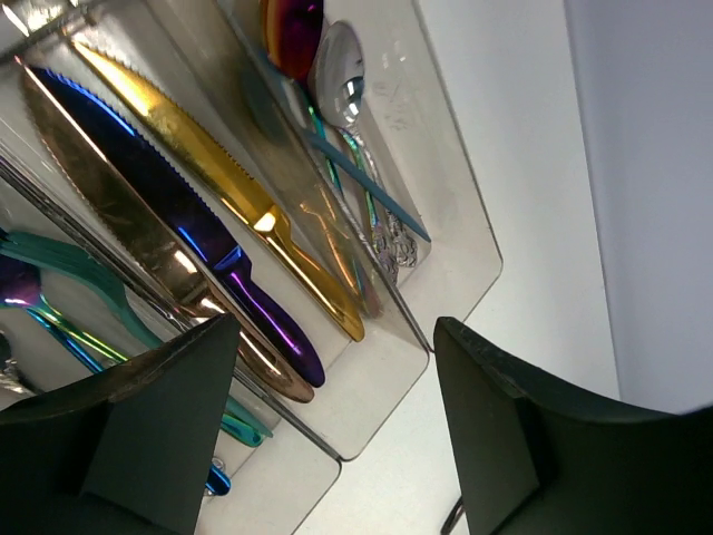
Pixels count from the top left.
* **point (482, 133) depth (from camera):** 12.7 inches
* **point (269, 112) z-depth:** 8.3 inches
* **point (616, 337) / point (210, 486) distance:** 26.4 inches
